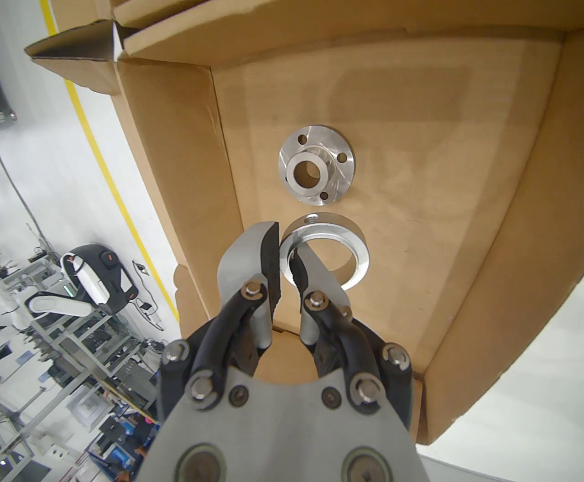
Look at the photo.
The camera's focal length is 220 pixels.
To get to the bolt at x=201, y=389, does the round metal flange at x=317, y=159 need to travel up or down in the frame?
down
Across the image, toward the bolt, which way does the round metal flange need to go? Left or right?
left
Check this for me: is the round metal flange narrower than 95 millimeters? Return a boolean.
True
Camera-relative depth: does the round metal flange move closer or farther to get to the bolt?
closer
